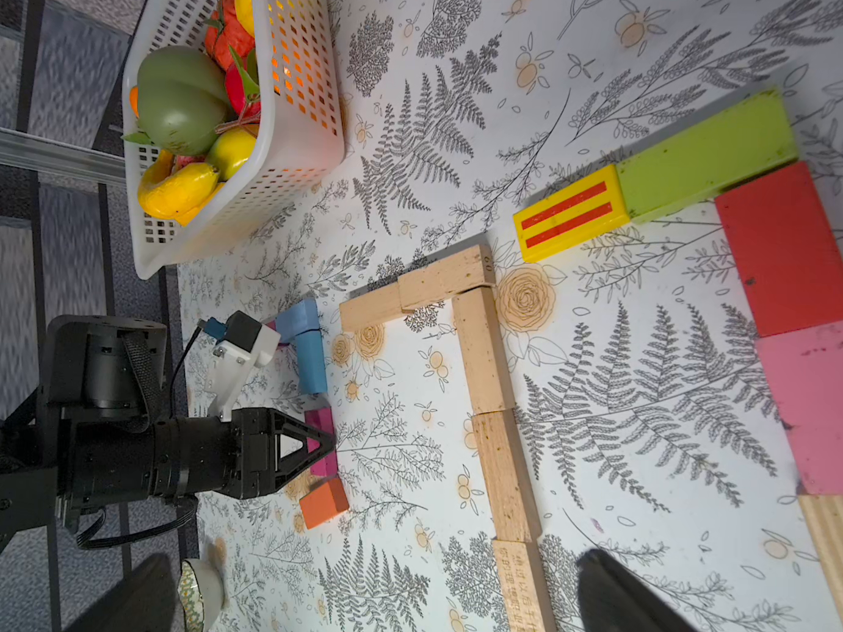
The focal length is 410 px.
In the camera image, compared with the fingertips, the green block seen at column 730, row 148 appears higher.
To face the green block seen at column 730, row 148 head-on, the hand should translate 155 millimeters to the right and 78 millimeters up.
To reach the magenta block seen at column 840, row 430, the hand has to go right.
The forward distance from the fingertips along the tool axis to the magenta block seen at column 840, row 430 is 66 millimeters.
